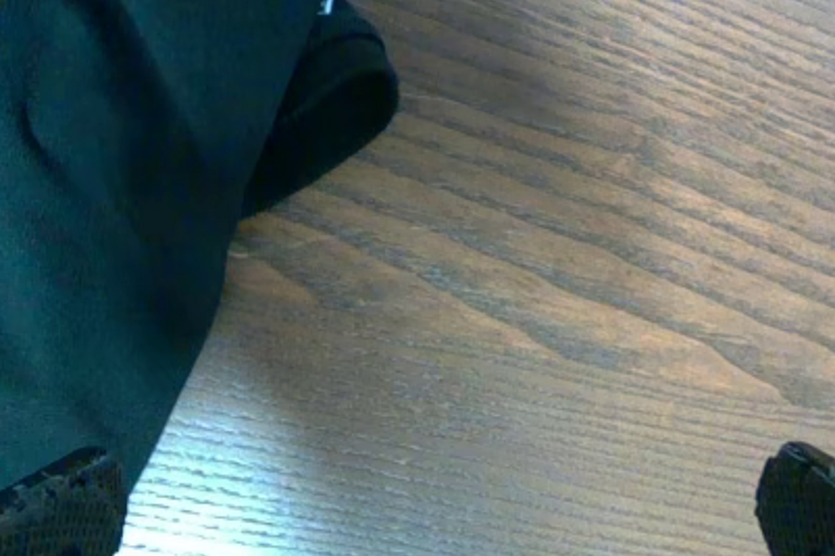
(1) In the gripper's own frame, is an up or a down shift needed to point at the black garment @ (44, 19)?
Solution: up
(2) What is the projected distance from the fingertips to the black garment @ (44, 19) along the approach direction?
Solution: 9.3 cm
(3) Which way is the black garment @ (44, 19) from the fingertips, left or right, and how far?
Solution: left: 9.3 cm
